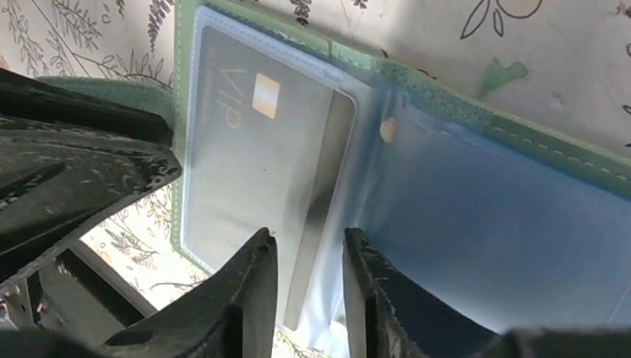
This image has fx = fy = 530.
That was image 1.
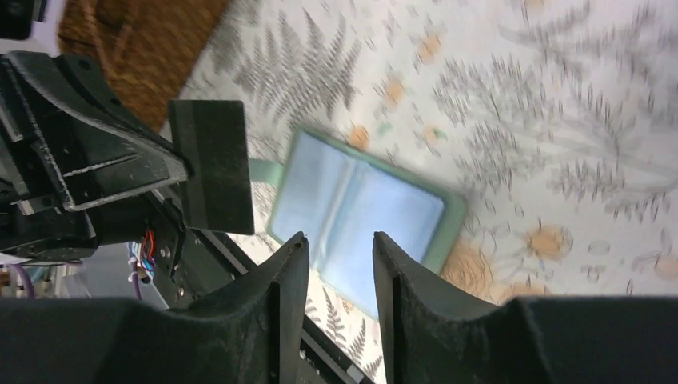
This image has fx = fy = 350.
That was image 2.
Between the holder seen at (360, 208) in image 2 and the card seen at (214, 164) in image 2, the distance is 10.1 cm.
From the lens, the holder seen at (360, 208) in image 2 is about 24.7 cm away.
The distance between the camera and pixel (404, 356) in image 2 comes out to 7.5 cm.
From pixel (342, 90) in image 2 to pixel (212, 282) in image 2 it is 26.0 cm.
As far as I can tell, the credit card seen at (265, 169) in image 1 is 15.8 cm from the camera.
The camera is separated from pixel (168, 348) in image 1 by 6.9 cm.
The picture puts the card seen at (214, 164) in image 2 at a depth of 21.1 cm.
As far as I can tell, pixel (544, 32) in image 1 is 10.3 cm from the camera.
